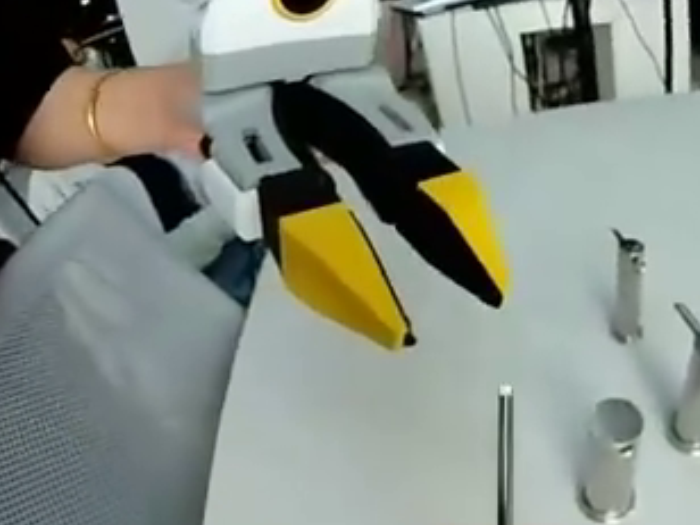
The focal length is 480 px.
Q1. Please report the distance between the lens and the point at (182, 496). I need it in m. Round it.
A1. 0.26

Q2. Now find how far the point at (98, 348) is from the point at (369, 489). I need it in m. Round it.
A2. 0.19

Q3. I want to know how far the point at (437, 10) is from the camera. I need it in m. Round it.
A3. 0.55

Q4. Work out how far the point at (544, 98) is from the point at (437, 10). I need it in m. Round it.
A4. 2.08

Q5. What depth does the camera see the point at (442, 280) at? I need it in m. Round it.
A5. 0.33

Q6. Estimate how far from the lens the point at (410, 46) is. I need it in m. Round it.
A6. 3.32

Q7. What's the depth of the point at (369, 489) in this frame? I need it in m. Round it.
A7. 0.22

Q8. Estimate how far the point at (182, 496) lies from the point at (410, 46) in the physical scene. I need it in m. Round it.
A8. 3.55

